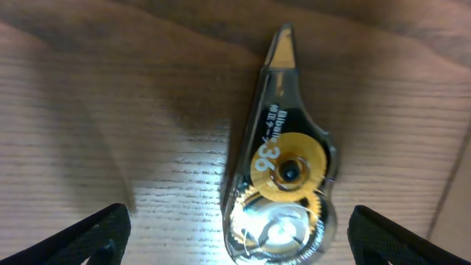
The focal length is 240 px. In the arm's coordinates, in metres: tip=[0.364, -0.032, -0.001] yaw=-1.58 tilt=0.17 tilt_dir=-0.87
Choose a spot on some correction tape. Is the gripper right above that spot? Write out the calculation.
Correction tape: at (283, 162)
Where the gripper would land: (235, 217)
Offset right in the image: about 0.017 m
Offset up in the image: about 0.025 m
Image right, in the arm's axes = (cos(yaw), sin(yaw)) = (cos(-1.58), sin(-1.58)) = (-0.009, -1.000)
Image up, in the arm's axes = (-sin(yaw), cos(yaw)) = (1.000, -0.009)
Move = offset right * image right + offset up * image up = 0.017 * (-0.009, -1.000) + 0.025 * (1.000, -0.009) = (0.025, -0.017) m
Target = tip + move = (0.364, -0.032) + (0.025, -0.017) = (0.389, -0.049) m
Length of the move = sqrt(0.025^2 + (-0.017)^2) = 0.030 m
Lined up (within 0.02 m)? 0.030 >= 0.02, so no
